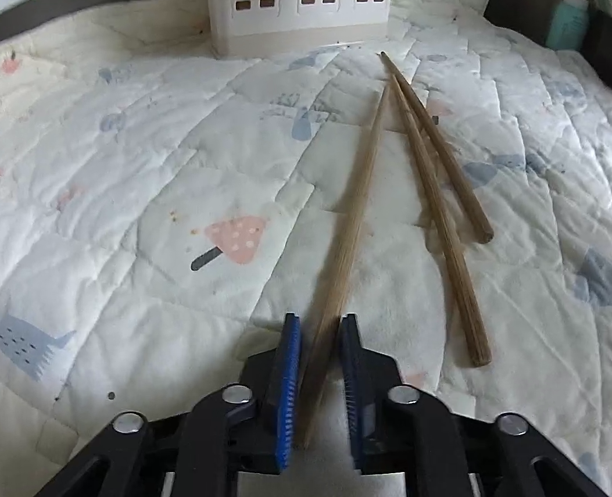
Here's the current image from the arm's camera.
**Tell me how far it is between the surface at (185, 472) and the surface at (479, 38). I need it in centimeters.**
52.9 centimeters

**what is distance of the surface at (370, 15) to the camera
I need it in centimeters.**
31.3 centimeters

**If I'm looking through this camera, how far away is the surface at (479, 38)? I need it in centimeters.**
38.3 centimeters

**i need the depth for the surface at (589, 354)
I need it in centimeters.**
11.3 centimeters

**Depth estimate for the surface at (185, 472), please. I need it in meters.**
0.055 meters

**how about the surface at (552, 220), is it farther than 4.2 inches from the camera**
yes

